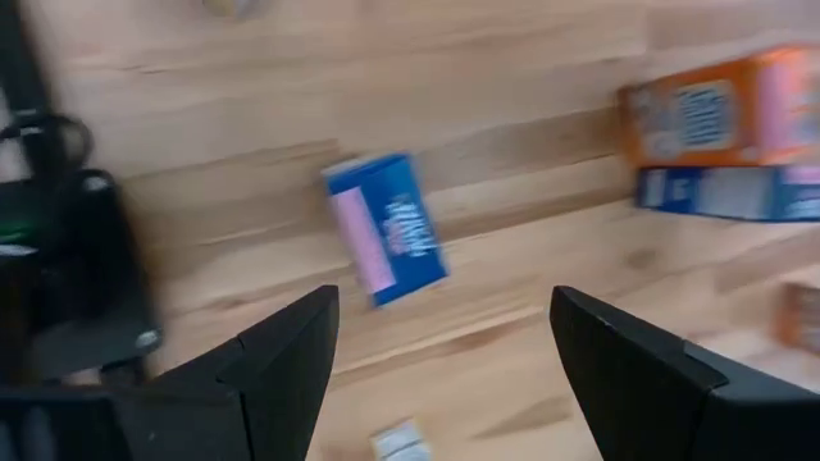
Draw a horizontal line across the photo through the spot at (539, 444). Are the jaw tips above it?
Yes.
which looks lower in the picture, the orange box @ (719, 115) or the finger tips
The finger tips are lower in the picture.
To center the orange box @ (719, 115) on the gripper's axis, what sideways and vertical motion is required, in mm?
To line the gripper up with the orange box @ (719, 115) in its own frame, it should move 211 millimeters right and 35 millimeters up.
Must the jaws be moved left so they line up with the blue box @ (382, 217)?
Yes.
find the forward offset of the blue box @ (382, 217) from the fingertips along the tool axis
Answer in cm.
Along where the gripper points, the separation between its tips and the blue box @ (382, 217) is 10.6 centimeters.
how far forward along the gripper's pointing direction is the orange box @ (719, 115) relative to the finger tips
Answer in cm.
Projected onto the approach axis, the distance from the fingertips to the orange box @ (719, 115) comes to 21.2 centimeters.
